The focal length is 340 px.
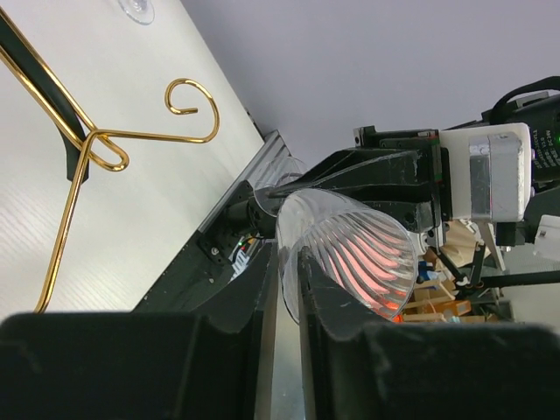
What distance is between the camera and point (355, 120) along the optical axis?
78.9cm

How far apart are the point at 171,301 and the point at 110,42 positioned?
417 millimetres

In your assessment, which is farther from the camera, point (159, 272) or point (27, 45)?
point (159, 272)

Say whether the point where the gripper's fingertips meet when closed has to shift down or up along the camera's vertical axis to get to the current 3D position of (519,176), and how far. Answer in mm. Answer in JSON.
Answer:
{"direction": "up", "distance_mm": 36}

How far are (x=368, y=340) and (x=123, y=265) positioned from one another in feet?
1.67

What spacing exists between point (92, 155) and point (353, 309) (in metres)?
0.19

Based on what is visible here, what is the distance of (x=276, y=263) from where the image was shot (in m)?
0.12

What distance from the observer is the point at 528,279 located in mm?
4138

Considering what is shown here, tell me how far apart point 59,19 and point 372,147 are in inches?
19.07

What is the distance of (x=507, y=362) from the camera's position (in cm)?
3.1

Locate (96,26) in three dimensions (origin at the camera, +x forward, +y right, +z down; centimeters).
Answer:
(51.9, -28.8, -28.2)

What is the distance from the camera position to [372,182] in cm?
23.5

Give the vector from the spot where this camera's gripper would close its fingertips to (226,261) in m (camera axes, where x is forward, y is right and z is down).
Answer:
(0.486, -0.109, 0.075)

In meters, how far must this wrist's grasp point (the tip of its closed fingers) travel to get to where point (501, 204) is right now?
0.11

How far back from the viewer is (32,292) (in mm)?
385

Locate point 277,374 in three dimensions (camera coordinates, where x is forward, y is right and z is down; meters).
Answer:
(0.691, -0.013, 0.332)

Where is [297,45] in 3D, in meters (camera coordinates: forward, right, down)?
(0.722, 0.029, -0.349)

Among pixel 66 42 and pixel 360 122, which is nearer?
pixel 66 42

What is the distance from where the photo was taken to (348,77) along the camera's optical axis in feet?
2.39

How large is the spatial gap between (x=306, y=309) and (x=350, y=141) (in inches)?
31.15

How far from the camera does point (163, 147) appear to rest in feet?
1.90

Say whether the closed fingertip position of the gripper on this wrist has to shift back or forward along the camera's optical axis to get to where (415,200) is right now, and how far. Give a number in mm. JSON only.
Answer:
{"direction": "forward", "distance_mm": 76}

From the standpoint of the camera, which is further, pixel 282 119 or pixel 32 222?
pixel 282 119

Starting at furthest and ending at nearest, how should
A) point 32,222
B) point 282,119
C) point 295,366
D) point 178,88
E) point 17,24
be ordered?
1. point 282,119
2. point 295,366
3. point 178,88
4. point 17,24
5. point 32,222

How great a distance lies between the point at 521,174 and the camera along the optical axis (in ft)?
0.53

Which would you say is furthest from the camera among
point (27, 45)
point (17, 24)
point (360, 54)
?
point (360, 54)

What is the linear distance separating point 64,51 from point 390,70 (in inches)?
22.33
